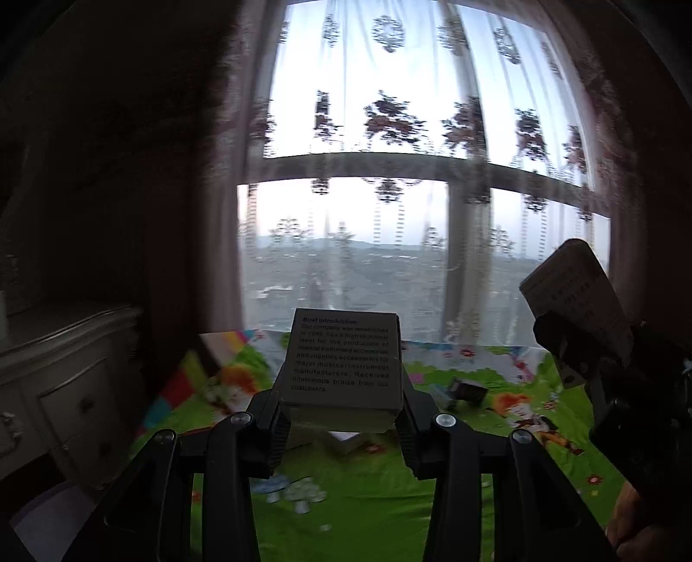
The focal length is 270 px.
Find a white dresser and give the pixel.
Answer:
(56, 389)

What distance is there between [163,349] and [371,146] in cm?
74.1

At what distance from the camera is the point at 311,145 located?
0.68m

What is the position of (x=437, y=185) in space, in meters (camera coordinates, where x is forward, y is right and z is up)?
(0.654, 0.262, 0.310)

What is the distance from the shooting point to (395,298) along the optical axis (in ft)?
2.44

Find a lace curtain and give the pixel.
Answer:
[411, 173]

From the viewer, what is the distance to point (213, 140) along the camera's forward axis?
18.50 inches

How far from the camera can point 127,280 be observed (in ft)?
1.66

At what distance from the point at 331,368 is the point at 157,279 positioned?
582 millimetres

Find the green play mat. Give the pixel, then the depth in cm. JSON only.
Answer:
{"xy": [368, 506], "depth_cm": 26.4}

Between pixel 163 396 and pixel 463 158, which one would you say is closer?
pixel 163 396

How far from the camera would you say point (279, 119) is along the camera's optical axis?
0.67m

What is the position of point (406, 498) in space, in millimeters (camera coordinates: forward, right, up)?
(273, 86, -266)

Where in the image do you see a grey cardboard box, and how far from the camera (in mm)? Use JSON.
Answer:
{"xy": [344, 361], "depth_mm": 91}

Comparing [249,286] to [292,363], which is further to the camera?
[249,286]

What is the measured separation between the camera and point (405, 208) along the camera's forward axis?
67.6 cm

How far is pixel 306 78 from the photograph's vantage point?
0.63 m

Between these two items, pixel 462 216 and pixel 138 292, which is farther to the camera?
pixel 462 216

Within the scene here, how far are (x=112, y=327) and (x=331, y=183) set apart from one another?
657 mm

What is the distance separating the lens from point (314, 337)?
0.10 meters

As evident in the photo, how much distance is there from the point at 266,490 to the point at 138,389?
436 millimetres
